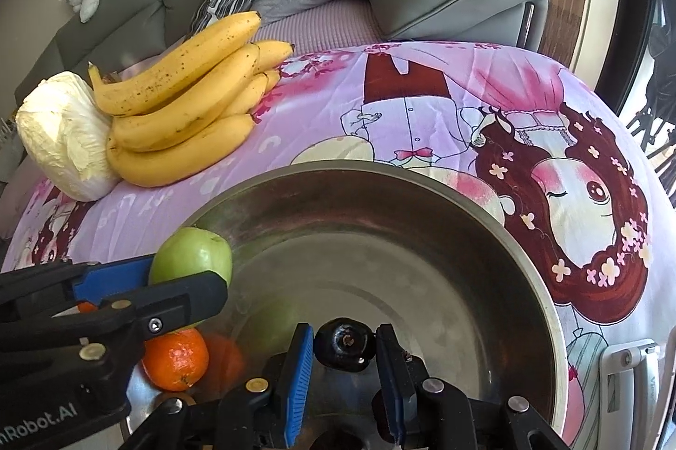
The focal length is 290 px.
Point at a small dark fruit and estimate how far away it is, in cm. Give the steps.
Position in the image: (344, 342)
Edges: (338, 369), (351, 319)
Span in pixels = √((351 − 338)² + (369 − 319)²) = 52 px
Actual span ≈ 2.2 cm
Depth = focal length × actual span / span in pixels = 290 × 2.2 / 52 = 12.3 cm
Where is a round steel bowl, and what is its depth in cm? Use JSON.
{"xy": [375, 244], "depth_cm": 16.0}
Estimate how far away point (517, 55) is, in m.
0.24
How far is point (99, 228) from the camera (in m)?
0.22
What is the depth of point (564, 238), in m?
0.14
